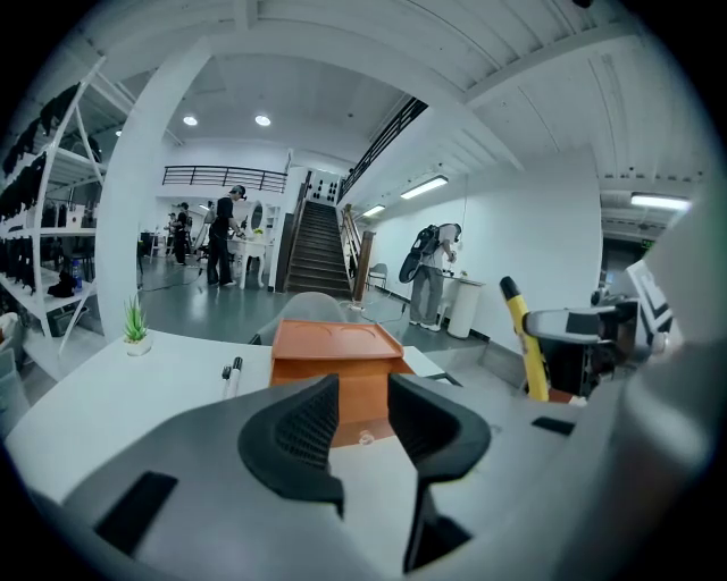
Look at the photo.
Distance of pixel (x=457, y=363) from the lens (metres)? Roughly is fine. The depth is 1.78 metres.
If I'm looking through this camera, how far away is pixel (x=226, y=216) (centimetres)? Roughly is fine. Depth: 210 centimetres.
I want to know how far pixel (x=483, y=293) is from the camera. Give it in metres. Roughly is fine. 2.19 metres or so.
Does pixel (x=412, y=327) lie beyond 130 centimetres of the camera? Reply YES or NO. YES
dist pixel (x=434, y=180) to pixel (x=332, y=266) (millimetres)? It's about 2664 millimetres.
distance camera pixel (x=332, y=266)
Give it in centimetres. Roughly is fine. It's 385 centimetres away.
